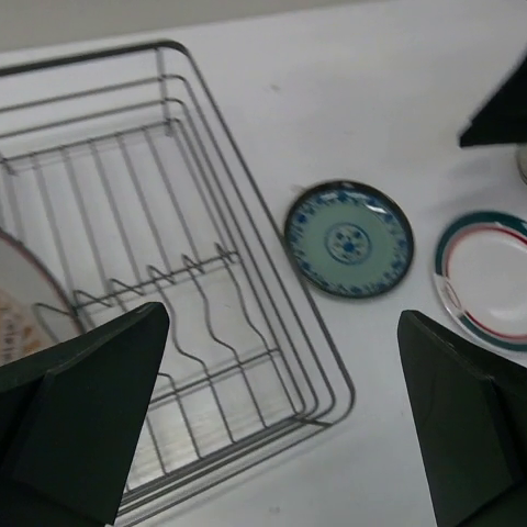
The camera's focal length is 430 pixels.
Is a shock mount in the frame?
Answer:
Nope.
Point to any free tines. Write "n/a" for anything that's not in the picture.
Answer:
x=182, y=267
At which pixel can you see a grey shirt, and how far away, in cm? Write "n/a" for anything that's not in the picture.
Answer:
n/a
